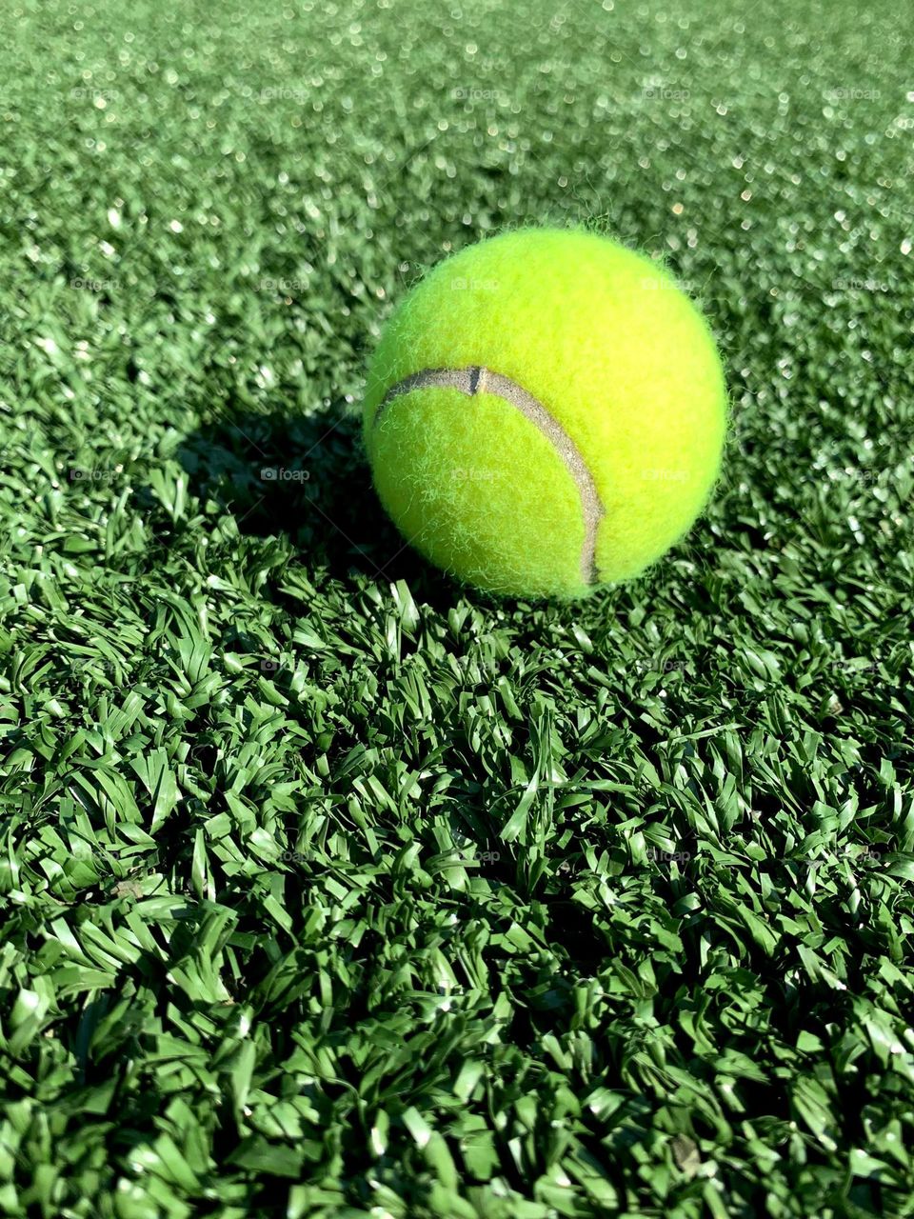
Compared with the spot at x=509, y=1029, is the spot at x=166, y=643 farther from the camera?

Yes

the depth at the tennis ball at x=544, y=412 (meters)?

0.211

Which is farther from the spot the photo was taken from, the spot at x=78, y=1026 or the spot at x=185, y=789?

spot at x=185, y=789

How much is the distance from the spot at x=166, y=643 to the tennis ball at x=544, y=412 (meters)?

0.080

